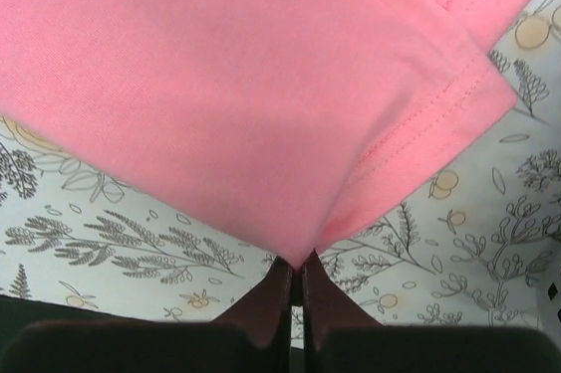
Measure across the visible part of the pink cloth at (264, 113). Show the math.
Actual span: about 18.2 cm
Opposite edges: (3, 113), (503, 113)
Apparent span = 503 - 3 = 500 px
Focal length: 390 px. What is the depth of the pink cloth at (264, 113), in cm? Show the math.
Depth = focal length * actual span / apparent span = 390 * 18.2 / 500 = 14.2 cm
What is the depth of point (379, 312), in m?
0.200
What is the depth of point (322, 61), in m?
0.136
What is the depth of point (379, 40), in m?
0.133
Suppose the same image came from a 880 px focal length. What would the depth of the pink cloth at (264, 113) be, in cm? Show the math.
Depth = focal length * actual span / apparent span = 880 * 18.2 / 500 = 32.0 cm
